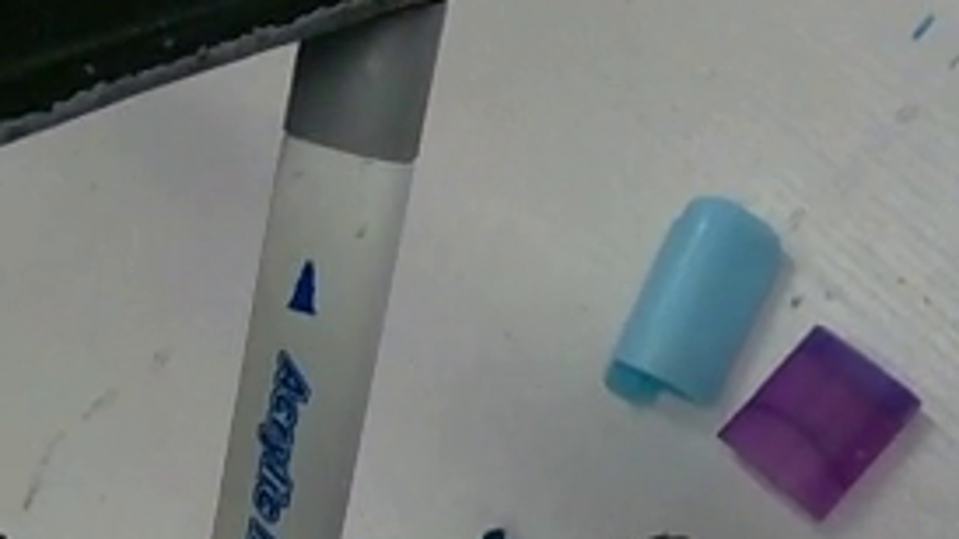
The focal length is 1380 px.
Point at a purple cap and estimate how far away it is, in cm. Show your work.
Pixel: (834, 411)
Endpoints: (766, 482), (872, 360)
Size in pixels = sqrt((872 - 766)^2 + (482 - 360)^2) = 162 px
Real size ≈ 3.1 cm
Distance = focal length * real size / size in pixels = 1380 * 3.1 / 162 = 26.4 cm
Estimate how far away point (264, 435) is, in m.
0.122
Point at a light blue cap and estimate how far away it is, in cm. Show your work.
Pixel: (715, 271)
Endpoints: (646, 285), (747, 334)
Size in pixels = sqrt((747 - 646)^2 + (334 - 285)^2) = 112 px
Real size ≈ 2.3 cm
Distance = focal length * real size / size in pixels = 1380 * 2.3 / 112 = 28.3 cm
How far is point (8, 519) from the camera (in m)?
0.381
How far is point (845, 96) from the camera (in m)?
0.292
